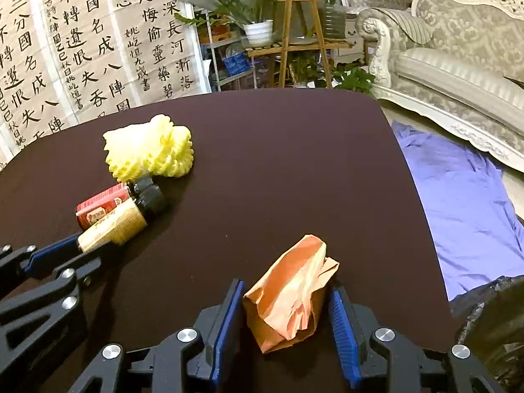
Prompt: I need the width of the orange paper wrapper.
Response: 3 centimeters

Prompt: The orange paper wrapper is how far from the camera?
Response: 11 centimeters

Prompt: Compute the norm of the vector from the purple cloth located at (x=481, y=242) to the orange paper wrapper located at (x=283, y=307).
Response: 107 centimeters

